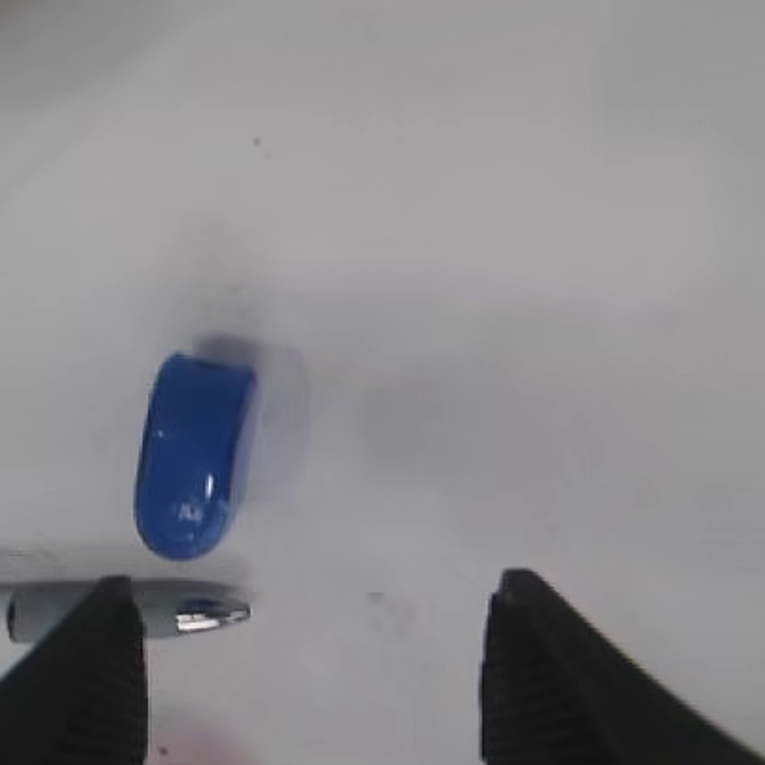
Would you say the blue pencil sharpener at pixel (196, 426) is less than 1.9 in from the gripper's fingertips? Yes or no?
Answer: no
